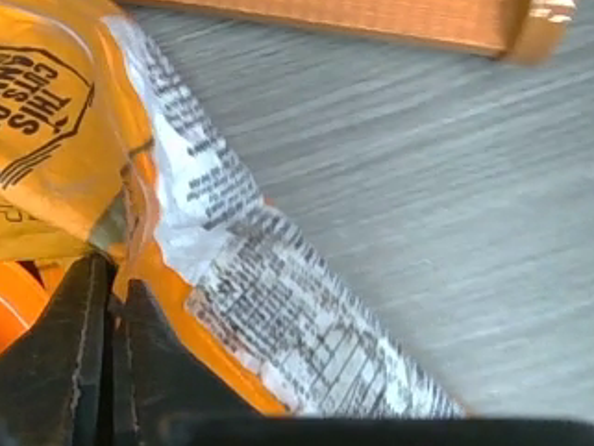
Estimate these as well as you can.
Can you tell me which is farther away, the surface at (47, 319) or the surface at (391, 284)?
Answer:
surface at (391, 284)
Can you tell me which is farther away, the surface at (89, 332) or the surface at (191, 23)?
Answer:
surface at (191, 23)
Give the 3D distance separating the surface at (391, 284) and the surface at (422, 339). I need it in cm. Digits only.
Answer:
2.0
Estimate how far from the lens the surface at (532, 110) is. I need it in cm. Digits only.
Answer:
27.5
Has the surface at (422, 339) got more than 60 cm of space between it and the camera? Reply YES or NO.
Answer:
NO.
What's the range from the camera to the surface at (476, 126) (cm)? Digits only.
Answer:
27.2
